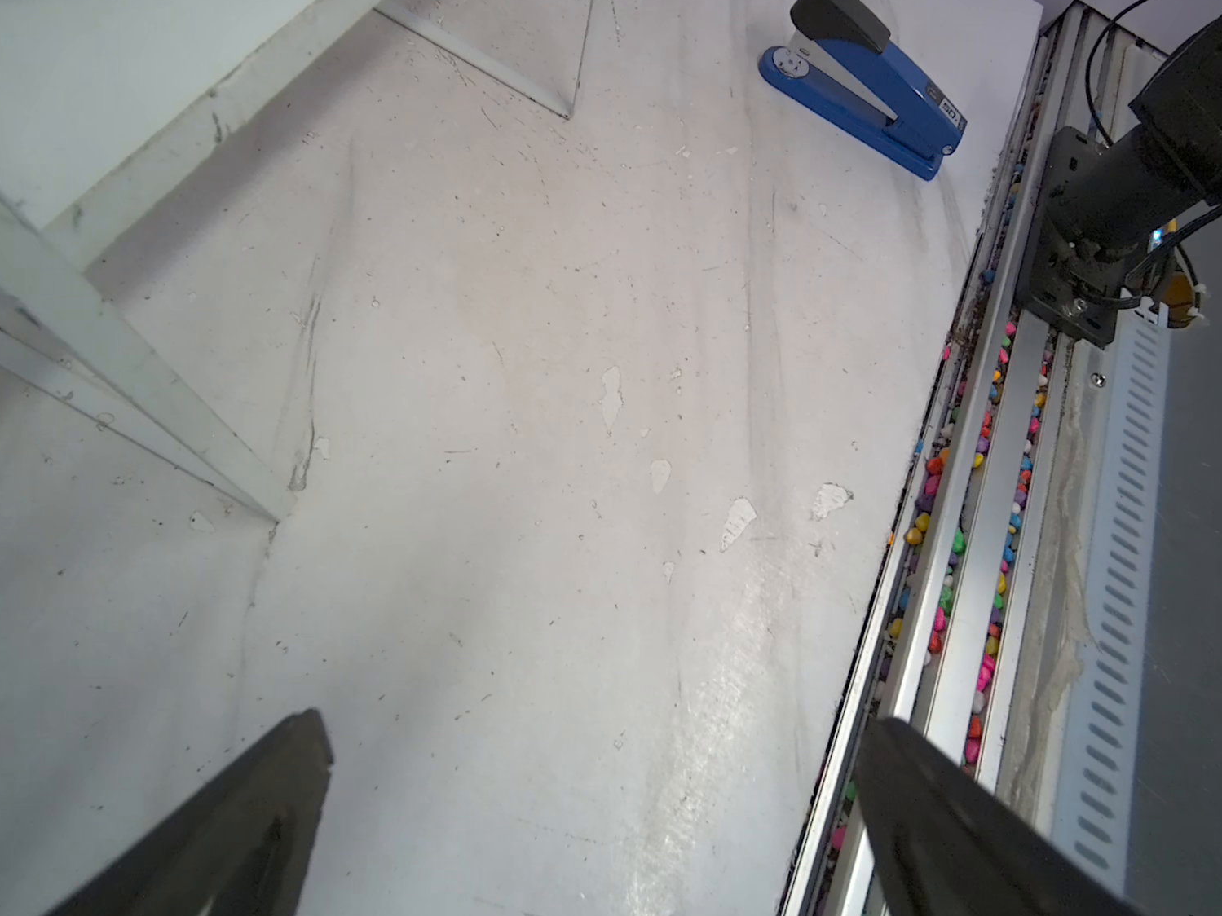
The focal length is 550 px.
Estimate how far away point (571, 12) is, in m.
0.398
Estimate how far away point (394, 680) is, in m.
0.231
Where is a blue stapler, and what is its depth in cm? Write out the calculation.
Location: (839, 68)
Endpoints: (795, 27), (960, 137)
Apparent span = √((960 − 795)² + (137 − 27)²) = 198 px
Actual span ≈ 13.7 cm
Depth = focal length × actual span ÷ apparent span = 550 × 13.7 ÷ 198 = 38.1 cm
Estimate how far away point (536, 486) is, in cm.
27.2
